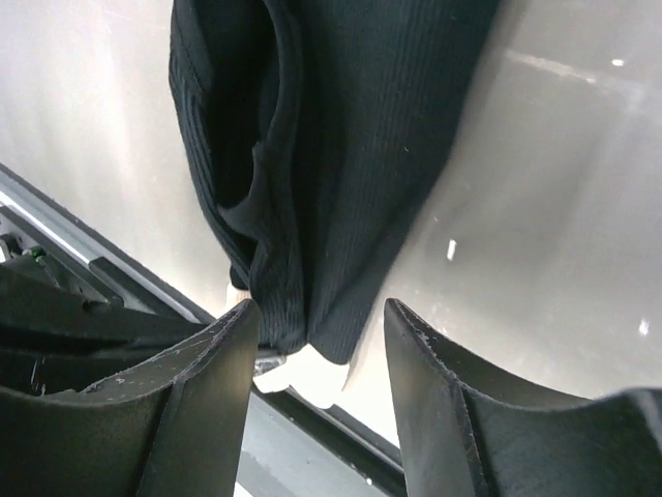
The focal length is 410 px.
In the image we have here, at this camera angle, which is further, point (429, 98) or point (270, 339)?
point (270, 339)

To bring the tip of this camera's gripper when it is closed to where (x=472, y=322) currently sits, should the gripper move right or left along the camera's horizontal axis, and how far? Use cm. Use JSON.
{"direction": "right", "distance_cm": 5.7}

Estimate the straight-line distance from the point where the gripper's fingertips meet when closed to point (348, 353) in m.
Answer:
0.048

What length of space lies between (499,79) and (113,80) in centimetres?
20.4

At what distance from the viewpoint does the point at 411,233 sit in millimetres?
153

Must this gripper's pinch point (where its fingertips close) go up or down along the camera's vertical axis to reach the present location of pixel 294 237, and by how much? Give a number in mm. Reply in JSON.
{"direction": "up", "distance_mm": 26}

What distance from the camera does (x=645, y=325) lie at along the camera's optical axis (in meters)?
0.120

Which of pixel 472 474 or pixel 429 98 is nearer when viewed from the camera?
pixel 472 474

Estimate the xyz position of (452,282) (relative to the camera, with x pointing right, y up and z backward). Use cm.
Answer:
(4.6, -1.1, -15.2)

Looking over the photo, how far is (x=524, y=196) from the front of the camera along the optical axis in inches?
4.93

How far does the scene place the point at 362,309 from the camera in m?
0.173

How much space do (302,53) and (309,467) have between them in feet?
0.786

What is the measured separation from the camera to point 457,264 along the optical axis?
0.484 feet

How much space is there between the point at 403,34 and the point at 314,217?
0.238 ft

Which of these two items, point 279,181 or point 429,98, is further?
point 279,181

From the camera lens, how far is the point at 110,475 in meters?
0.053

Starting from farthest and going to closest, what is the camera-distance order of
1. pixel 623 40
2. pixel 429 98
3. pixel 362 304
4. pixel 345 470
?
pixel 345 470, pixel 362 304, pixel 429 98, pixel 623 40

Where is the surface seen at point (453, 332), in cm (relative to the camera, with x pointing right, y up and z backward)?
(4.9, -3.2, -16.0)

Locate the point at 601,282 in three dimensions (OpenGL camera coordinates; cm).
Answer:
(8.3, -0.9, -12.2)

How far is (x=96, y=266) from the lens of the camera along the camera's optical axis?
1.087 feet

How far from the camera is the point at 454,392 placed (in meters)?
0.072

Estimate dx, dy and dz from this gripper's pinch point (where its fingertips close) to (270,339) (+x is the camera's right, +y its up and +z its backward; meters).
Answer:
(-0.023, -0.018, -0.030)

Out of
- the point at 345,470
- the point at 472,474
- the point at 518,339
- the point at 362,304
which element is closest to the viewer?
the point at 472,474

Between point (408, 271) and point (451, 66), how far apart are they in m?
0.076

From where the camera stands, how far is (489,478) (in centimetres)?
6.1

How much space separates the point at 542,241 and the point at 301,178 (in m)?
0.088

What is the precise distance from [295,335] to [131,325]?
0.220 ft
